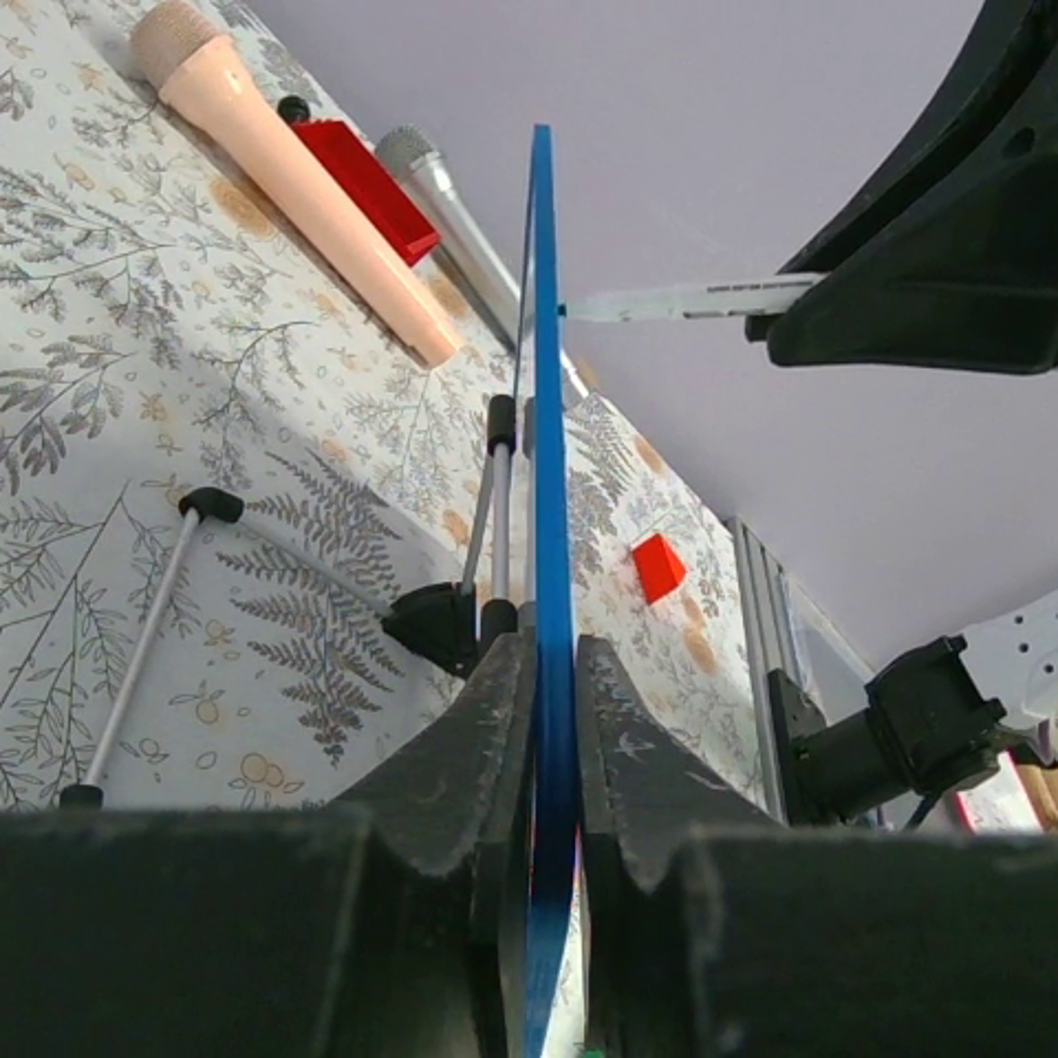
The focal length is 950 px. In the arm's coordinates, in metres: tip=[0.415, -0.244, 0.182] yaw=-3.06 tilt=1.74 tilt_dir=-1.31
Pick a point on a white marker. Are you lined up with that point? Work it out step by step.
White marker: at (759, 296)
Where the gripper would land if lowered straight down: (26, 1027)
Error right in the picture ≈ 0.035 m
Error up in the picture ≈ 0.140 m
Picture right, in the arm's axes = (cos(yaw), sin(yaw)) = (cos(-3.06), sin(-3.06)) = (-0.997, -0.082)
Picture up, in the arm's axes = (-sin(yaw), cos(yaw)) = (0.082, -0.997)
Move = error right · picture right + error up · picture up = 0.035 · (-0.997, -0.082) + 0.140 · (0.082, -0.997) = (-0.023, -0.142) m
New position = tip + move = (0.415, -0.244) + (-0.023, -0.142) = (0.392, -0.386) m
Distance to move = √((-0.023)² + (-0.142)²) = 0.144 m
Lined up (within 0.02 m)? 0.144 ≥ 0.02, so no
